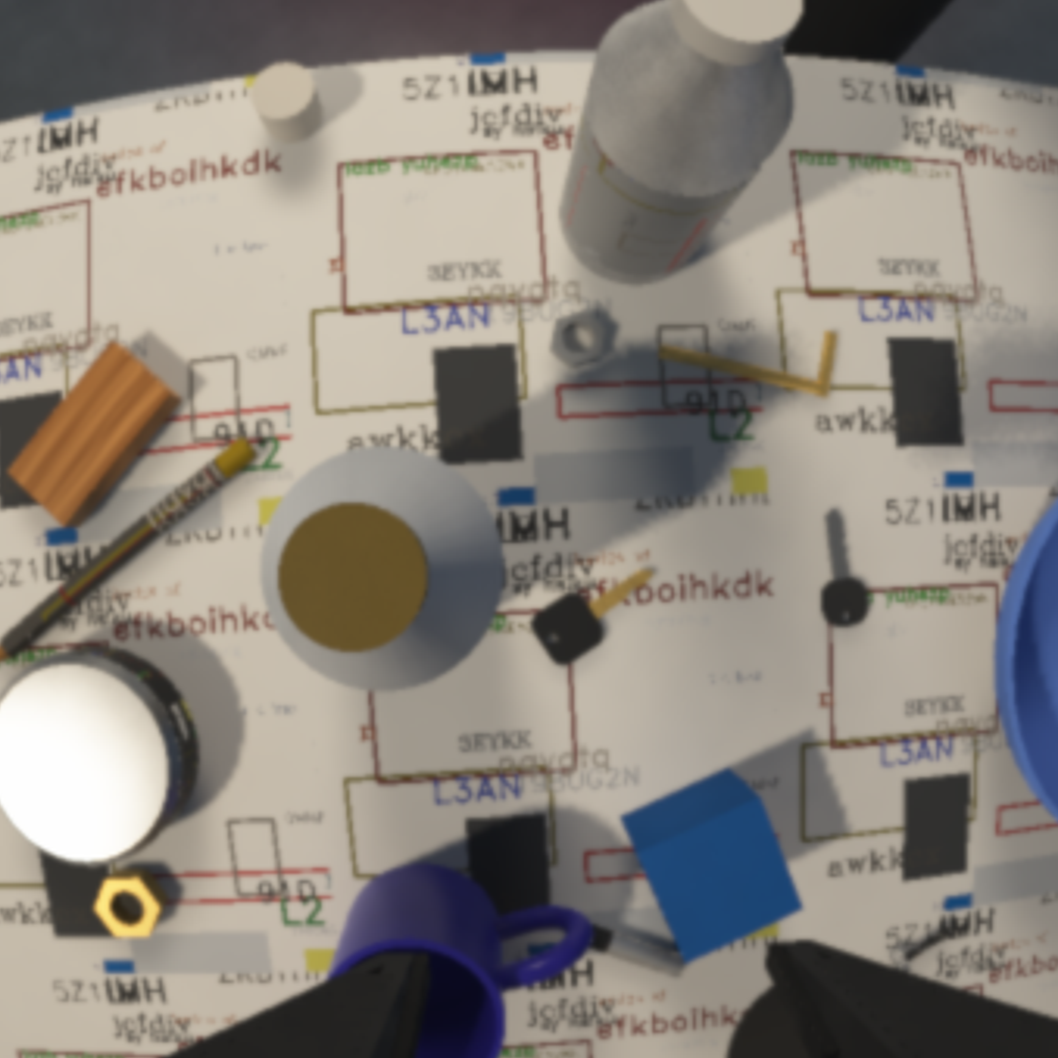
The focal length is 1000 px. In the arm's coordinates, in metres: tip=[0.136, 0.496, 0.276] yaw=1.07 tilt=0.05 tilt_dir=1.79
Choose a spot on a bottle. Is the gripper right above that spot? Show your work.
Bottle: at (382, 569)
Where the gripper would land: (523, 691)
Offset right in the picture ≈ -0.035 m
Offset up in the picture ≈ 0.055 m
Picture right, in the arm's axes = (cos(yaw), sin(yaw)) = (cos(1.07), sin(1.07)) = (0.480, 0.877)
Picture up, in the arm's axes = (-sin(yaw), cos(yaw)) = (-0.877, 0.480)
Move = offset right · picture right + offset up · picture up = -0.035 · (0.480, 0.877) + 0.055 · (-0.877, 0.480) = (-0.065, -0.004) m
Goal = tip + move = (0.136, 0.496) + (-0.065, -0.004) = (0.071, 0.492) m
Length of the move = √((-0.065)² + (-0.004)²) = 0.065 m
Lined up (within 0.02 m)? 0.065 ≥ 0.02, so no
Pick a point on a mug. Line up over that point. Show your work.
Mug: at (457, 994)
Where the gripper would land: (523, 691)
Offset right in the picture ≈ -0.031 m
Offset up in the picture ≈ -0.128 m
Picture right, in the arm's axes = (cos(yaw), sin(yaw)) = (cos(1.07), sin(1.07)) = (0.480, 0.877)
Picture up, in the arm's axes = (-sin(yaw), cos(yaw)) = (-0.877, 0.480)
Move = offset right · picture right + offset up · picture up = -0.031 · (0.480, 0.877) + (-0.128) · (-0.877, 0.480) = (0.097, -0.089) m
Goal = tip + move = (0.136, 0.496) + (0.097, -0.089) = (0.233, 0.407) m
Length of the move = √(0.097² + (-0.089)²) = 0.132 m
Already lined up (within 0.02 m)? 0.132 ≥ 0.02, so no
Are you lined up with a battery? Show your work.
Battery: at (638, 953)
Where the gripper would land: (523, 691)
Offset right in the picture ≈ 0.045 m
Offset up in the picture ≈ -0.110 m
Picture right, in the arm's axes = (cos(yaw), sin(yaw)) = (cos(1.07), sin(1.07)) = (0.480, 0.877)
Picture up, in the arm's axes = (-sin(yaw), cos(yaw)) = (-0.877, 0.480)
Move = offset right · picture right + offset up · picture up = 0.045 · (0.480, 0.877) + (-0.110) · (-0.877, 0.480) = (0.118, -0.013) m
Goal = tip + move = (0.136, 0.496) + (0.118, -0.013) = (0.254, 0.483) m
Length of the move = √(0.118² + (-0.013)²) = 0.119 m
Lined up (within 0.02 m)? 0.119 ≥ 0.02, so no
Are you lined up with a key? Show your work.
Key: at (578, 619)
Where the gripper would land: (523, 691)
Offset right in the picture ≈ 0.022 m
Offset up in the picture ≈ 0.028 m
Picture right, in the arm's axes = (cos(yaw), sin(yaw)) = (cos(1.07), sin(1.07)) = (0.480, 0.877)
Picture up, in the arm's axes = (-sin(yaw), cos(yaw)) = (-0.877, 0.480)
Move = offset right · picture right + offset up · picture up = 0.022 · (0.480, 0.877) + 0.028 · (-0.877, 0.480) = (-0.014, 0.033) m
Goal = tip + move = (0.136, 0.496) + (-0.014, 0.033) = (0.122, 0.529) m
Length of the move = √((-0.014)² + 0.033²) = 0.036 m
Lined up (within 0.02 m)? 0.036 ≥ 0.02, so no
